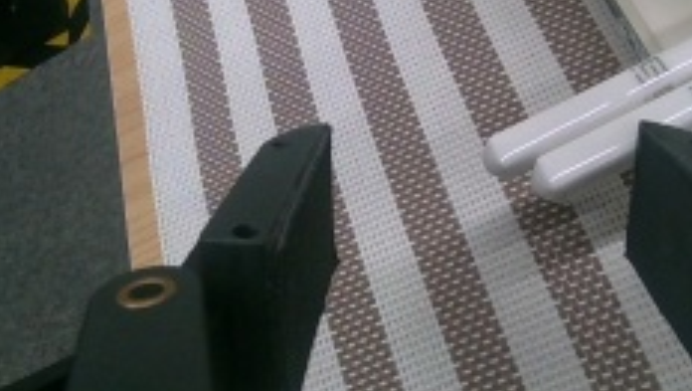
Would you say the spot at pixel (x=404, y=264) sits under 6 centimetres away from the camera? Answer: Nope.
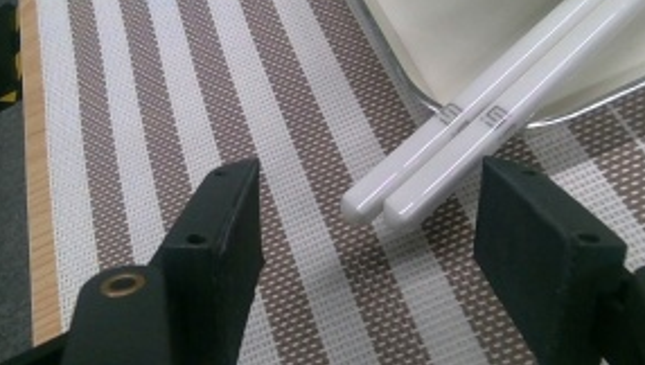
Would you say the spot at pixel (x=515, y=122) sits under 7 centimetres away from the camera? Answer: Nope.
